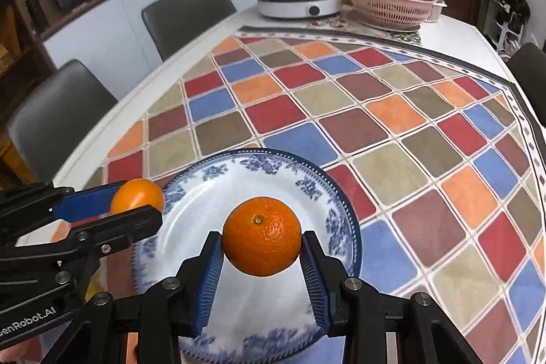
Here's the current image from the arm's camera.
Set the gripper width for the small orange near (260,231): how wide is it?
3.6 cm
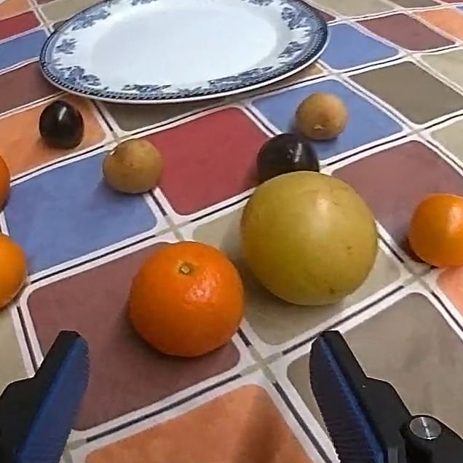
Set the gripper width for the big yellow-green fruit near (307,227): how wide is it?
4.6 cm
